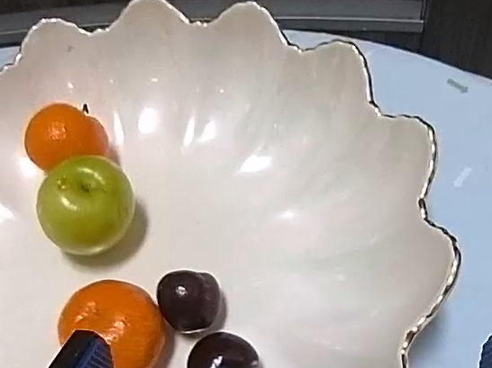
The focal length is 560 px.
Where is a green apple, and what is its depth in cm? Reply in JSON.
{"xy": [85, 196], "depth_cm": 24.2}
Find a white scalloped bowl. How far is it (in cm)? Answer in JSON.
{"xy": [259, 156], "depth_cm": 30.0}
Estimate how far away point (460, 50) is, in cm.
55.8
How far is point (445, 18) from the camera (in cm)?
52.7
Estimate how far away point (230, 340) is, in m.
0.22
